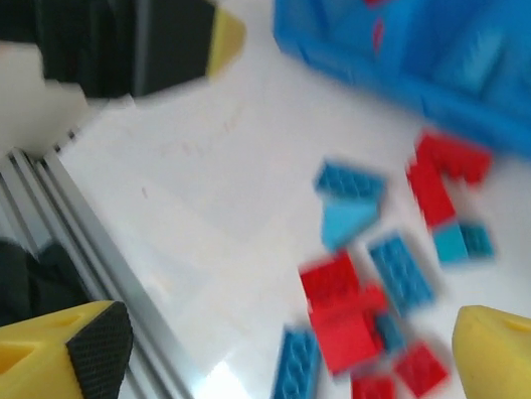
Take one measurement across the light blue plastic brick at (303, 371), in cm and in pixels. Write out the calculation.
Physical size ≈ 3.4 cm
Opposite edges: (278, 366), (318, 374)
Size in pixels = sqrt((318 - 278)^2 + (374 - 366)^2) = 41 px
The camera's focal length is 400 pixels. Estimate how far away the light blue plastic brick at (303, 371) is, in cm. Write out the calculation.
Distance = focal length * physical size / size in pixels = 400 * 3.4 / 41 = 33.2 cm
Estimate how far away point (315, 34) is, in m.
0.49
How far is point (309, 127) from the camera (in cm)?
44.8
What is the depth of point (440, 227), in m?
0.33
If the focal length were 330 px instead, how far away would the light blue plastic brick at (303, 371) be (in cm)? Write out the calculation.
Distance = focal length * physical size / size in pixels = 330 * 3.4 / 41 = 27.4 cm
